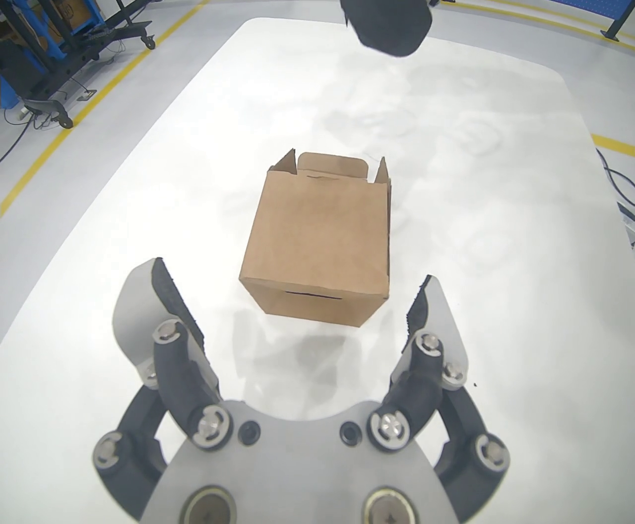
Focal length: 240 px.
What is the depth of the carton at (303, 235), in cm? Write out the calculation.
Real size ~ 7.3 cm
Edges: (251, 230), (389, 244)
Apparent size = sqrt((389 - 251)**2 + (244 - 230)**2) = 139 px
Depth = focal length * real size / apparent size = 240 * 7.3 / 139 = 12.6 cm
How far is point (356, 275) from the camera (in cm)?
11.8
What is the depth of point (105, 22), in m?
1.892
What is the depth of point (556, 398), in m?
0.165
